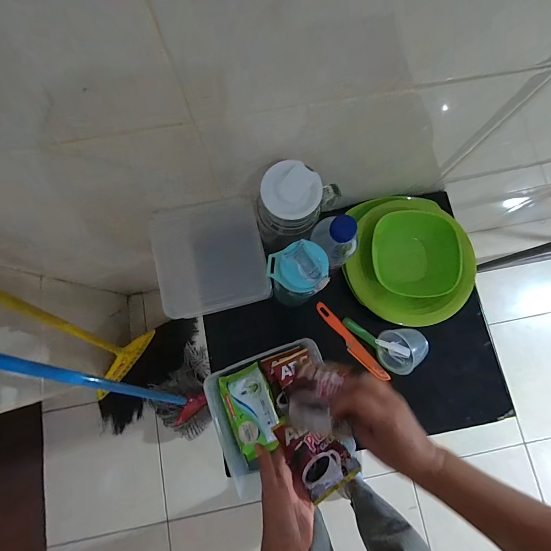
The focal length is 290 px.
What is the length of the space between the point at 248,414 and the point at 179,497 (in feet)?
2.230

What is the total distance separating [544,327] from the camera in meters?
1.122

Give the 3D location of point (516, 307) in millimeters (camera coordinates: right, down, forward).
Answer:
(948, 126, 1160)

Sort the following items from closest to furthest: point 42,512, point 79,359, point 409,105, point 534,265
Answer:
point 409,105 → point 79,359 → point 42,512 → point 534,265

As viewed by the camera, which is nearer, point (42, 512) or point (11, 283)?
point (11, 283)

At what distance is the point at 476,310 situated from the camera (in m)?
0.543

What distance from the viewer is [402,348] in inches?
20.60

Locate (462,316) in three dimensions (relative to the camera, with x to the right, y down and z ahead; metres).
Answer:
(0.346, 0.076, 0.544)

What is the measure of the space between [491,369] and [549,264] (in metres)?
0.862

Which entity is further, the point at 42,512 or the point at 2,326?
the point at 42,512

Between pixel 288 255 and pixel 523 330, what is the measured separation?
129.6cm

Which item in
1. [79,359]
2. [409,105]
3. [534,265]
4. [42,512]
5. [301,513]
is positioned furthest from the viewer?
[534,265]

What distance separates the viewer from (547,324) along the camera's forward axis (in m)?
1.116

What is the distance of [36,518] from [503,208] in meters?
1.997

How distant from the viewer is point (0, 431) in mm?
820

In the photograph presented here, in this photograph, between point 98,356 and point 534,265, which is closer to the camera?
point 98,356

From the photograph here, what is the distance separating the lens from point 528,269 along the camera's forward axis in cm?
111.3

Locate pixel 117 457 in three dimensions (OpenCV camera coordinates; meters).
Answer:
(-0.516, 0.594, 0.960)

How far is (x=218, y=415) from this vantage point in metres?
0.477

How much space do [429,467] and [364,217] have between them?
37.8 centimetres

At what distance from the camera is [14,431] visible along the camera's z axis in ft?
2.797

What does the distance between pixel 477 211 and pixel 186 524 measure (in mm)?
1672

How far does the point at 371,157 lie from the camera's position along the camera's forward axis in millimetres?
736
